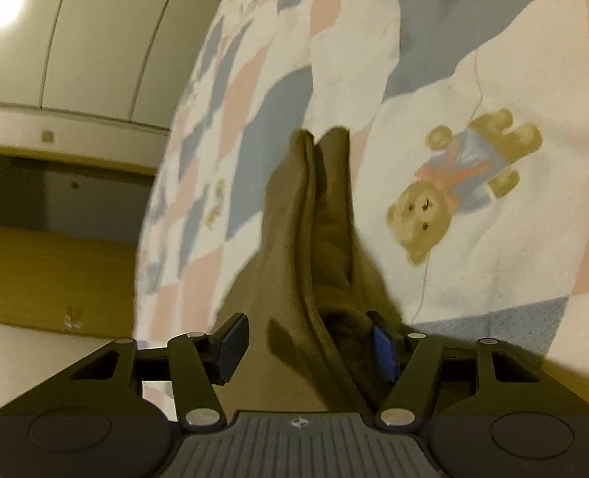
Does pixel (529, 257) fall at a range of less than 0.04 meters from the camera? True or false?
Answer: false
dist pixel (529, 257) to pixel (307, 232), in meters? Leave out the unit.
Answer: 0.1
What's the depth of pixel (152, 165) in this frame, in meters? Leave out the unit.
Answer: 1.9
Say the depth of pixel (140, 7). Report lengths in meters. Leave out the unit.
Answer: 1.3
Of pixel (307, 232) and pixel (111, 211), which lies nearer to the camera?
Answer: pixel (307, 232)
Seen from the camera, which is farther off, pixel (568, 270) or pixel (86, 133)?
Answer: pixel (86, 133)
